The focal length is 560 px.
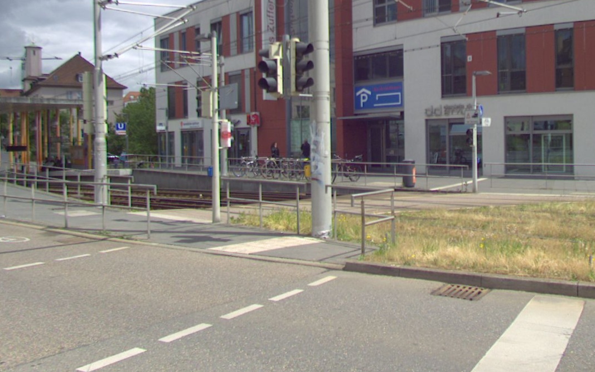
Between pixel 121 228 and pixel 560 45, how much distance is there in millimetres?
19548

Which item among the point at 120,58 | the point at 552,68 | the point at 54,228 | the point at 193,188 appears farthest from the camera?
the point at 193,188

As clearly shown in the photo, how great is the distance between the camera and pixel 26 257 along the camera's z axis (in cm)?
944

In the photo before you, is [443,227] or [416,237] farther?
[443,227]

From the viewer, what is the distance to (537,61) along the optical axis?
23429mm

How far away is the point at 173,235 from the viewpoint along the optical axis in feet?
37.9

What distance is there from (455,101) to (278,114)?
12.0 metres

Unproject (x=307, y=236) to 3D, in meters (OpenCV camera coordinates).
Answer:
(0.21, 0.89, 10.37)

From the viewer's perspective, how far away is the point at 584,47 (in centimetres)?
2234

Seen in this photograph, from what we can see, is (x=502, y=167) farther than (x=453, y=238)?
Yes

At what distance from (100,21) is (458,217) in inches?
459

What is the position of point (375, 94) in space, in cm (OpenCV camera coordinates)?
(418, -474, 2929)

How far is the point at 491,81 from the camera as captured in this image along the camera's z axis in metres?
24.7

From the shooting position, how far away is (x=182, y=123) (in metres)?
45.3

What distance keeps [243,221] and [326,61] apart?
17.9ft

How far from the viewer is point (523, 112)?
2396 cm

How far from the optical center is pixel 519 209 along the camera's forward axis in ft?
45.9

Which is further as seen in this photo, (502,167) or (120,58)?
(502,167)

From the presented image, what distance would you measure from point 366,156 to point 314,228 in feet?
69.2

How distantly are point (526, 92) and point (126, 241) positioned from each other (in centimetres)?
1934

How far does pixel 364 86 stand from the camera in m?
29.9

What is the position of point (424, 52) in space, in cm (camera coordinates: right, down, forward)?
(635, -646, 2681)

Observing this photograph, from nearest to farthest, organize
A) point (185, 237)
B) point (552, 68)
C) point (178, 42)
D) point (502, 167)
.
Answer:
1. point (185, 237)
2. point (552, 68)
3. point (502, 167)
4. point (178, 42)
